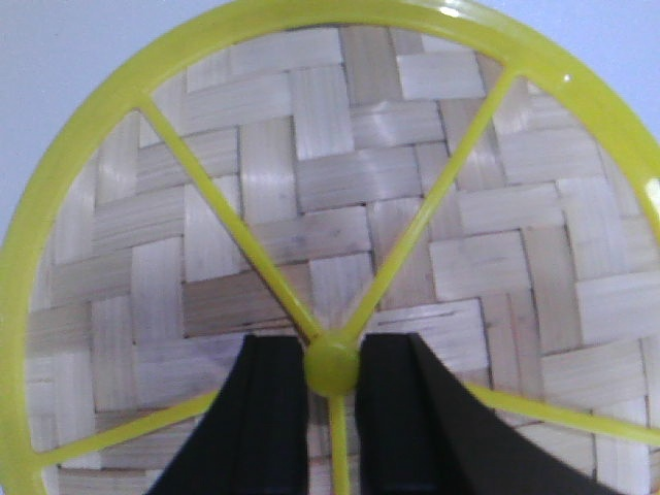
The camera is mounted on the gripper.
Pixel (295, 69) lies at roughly 6 inches from the camera.
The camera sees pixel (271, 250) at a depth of 5 inches.
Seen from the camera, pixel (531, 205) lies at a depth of 6 inches.
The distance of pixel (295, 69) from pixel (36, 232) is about 4 inches.
